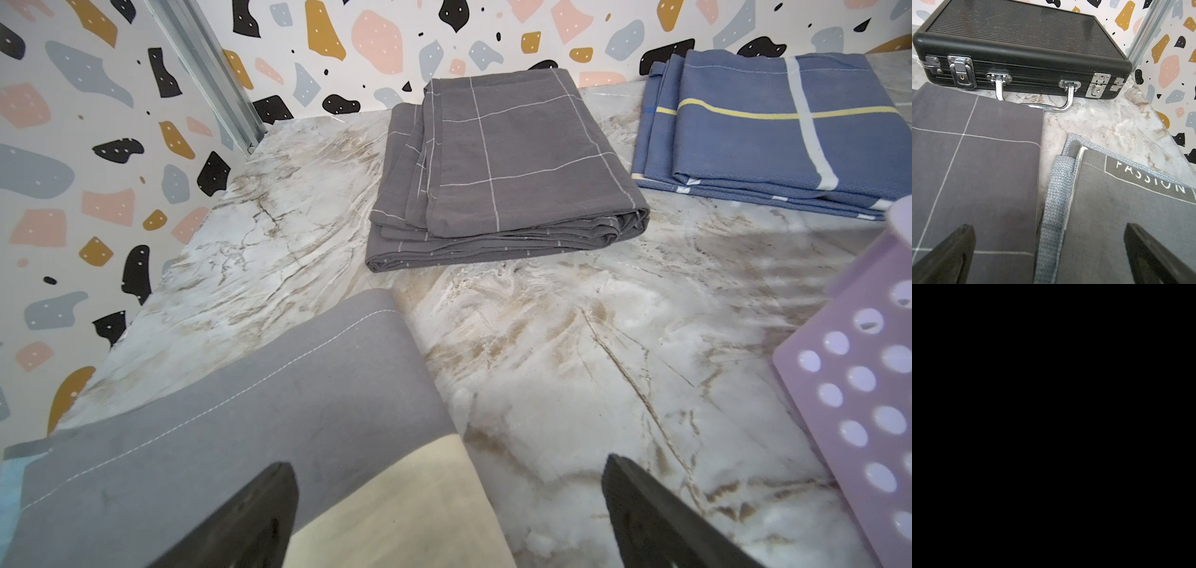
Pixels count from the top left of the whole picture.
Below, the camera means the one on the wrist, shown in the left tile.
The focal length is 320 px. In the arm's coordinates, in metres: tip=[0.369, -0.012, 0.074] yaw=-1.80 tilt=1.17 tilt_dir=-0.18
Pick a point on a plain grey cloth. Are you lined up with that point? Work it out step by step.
Plain grey cloth: at (222, 418)
Where the gripper would land if lowered vertically: (465, 497)
Gap right in the picture ≈ -0.141 m
Gap up in the picture ≈ 0.041 m
Picture right, in the arm's axes = (cos(yaw), sin(yaw)) = (cos(-1.80), sin(-1.80)) = (-0.227, -0.974)
Picture up, in the arm's axes = (-sin(yaw), cos(yaw)) = (0.974, -0.227)
Move = gap right × picture right + gap up × picture up = -0.141 × (-0.227, -0.974) + 0.041 × (0.974, -0.227) = (0.072, 0.128) m
New position = tip + move = (0.369, -0.012) + (0.072, 0.128) = (0.441, 0.116) m
Distance to move = √(0.072² + 0.128²) = 0.147 m
Lined up (within 0.02 m)? 0.147 ≥ 0.02, so no
